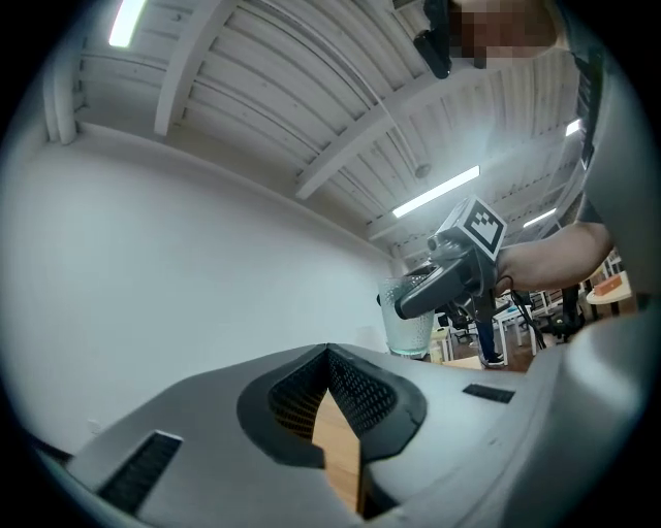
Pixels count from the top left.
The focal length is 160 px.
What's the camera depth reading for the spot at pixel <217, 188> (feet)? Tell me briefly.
Estimated at 3.9 ft.
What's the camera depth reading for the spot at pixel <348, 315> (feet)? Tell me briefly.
Estimated at 6.5 ft.
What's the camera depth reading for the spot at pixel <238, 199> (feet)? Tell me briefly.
Estimated at 4.4 ft.
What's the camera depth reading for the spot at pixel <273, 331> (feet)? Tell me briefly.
Estimated at 4.0 ft.
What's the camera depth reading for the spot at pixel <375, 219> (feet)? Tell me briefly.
Estimated at 9.2 ft.
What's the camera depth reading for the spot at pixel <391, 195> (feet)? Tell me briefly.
Estimated at 7.4 ft.
